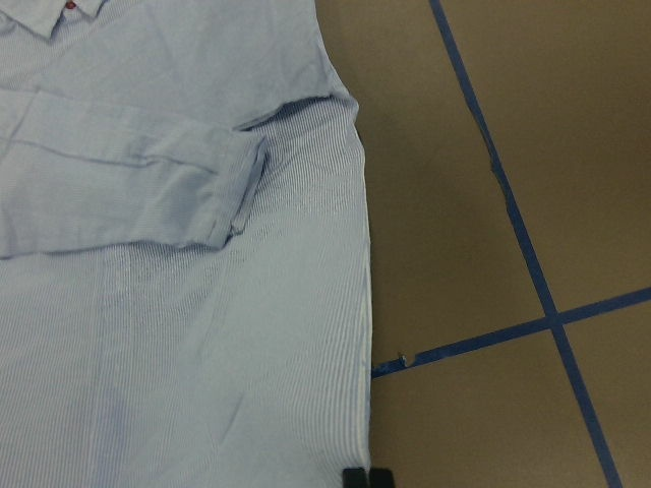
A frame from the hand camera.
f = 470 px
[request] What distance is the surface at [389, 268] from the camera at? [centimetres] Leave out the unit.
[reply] 39.3
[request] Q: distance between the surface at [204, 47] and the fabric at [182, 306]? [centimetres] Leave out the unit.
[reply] 23.0
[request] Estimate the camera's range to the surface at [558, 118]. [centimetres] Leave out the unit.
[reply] 40.2
